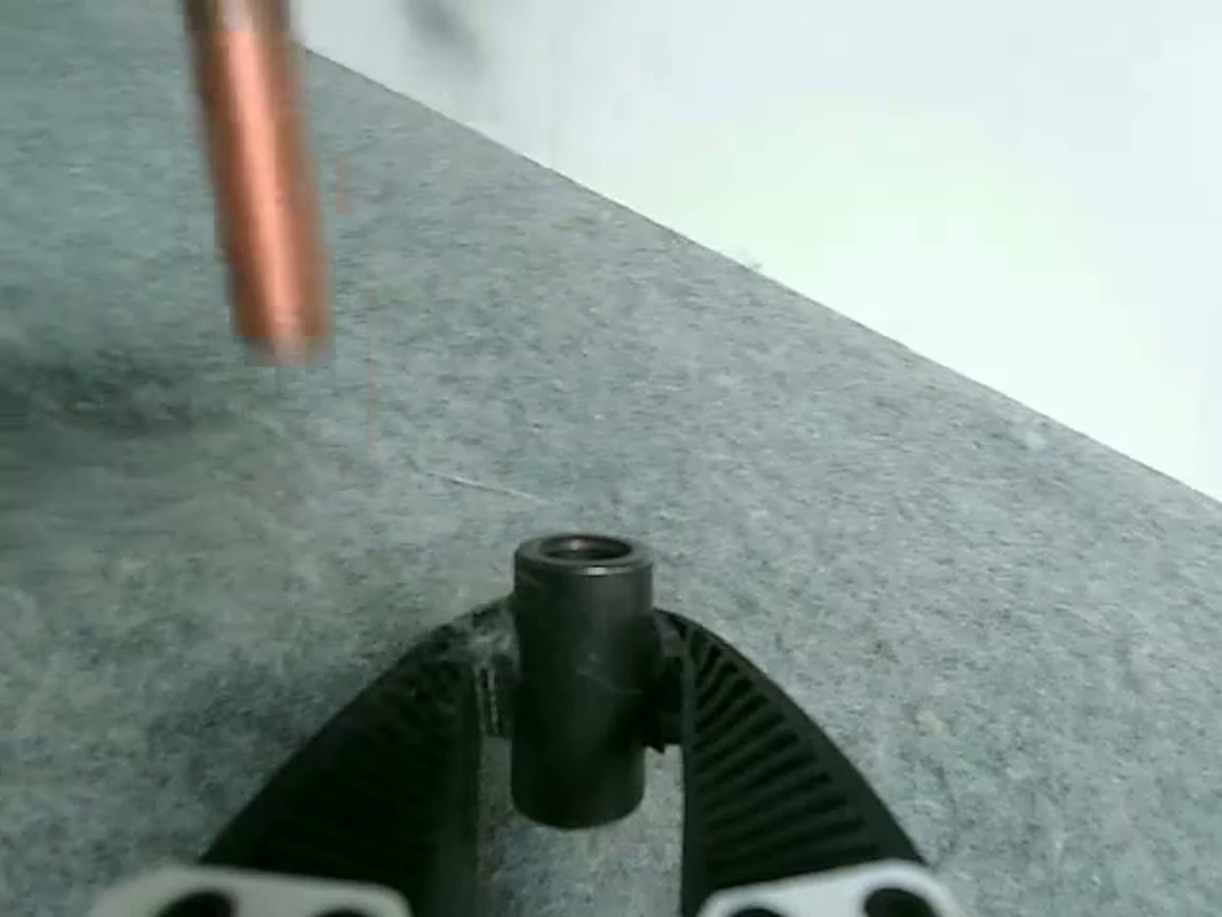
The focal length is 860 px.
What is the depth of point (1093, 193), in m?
0.361
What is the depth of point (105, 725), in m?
0.175
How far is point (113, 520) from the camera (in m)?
0.214
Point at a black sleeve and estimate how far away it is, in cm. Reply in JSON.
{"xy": [577, 709], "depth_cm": 11.2}
